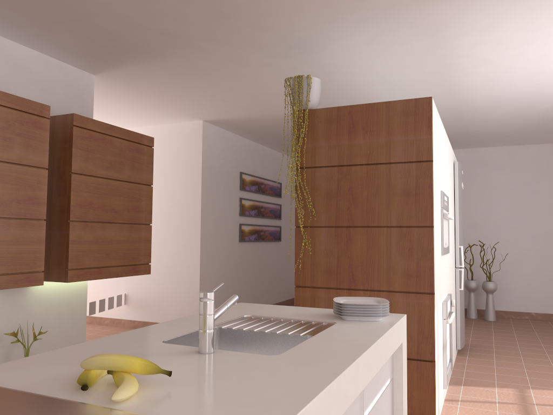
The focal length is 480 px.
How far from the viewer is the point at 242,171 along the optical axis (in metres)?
6.56

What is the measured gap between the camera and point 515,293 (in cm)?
688

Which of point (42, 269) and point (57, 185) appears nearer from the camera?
point (42, 269)

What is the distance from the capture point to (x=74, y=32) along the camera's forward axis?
3.23 m

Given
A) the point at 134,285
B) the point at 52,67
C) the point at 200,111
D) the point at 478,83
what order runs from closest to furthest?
the point at 52,67, the point at 478,83, the point at 200,111, the point at 134,285

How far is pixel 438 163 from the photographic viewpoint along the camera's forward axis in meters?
3.28

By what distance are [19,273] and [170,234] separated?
2.74 m

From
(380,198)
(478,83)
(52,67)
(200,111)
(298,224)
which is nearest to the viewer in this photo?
(380,198)

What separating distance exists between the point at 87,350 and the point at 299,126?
2211 mm

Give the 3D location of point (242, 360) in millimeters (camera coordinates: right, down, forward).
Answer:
(-92, 409, 1279)

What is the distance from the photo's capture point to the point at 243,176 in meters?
6.55

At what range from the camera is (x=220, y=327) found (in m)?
1.78

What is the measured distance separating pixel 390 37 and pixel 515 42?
0.89 meters

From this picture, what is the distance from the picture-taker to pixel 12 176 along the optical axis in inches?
117

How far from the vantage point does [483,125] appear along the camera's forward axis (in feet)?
18.9

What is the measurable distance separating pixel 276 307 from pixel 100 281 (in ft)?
14.8

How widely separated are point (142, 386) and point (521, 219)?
700 cm

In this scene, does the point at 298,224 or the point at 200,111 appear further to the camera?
the point at 200,111

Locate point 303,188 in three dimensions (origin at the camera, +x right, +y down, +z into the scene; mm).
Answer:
(181, -130, 3244)

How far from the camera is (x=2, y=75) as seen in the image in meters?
3.31

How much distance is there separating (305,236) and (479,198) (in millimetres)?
4862

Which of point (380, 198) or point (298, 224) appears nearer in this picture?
point (380, 198)

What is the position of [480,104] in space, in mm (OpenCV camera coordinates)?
(2069, -1050, 4862)
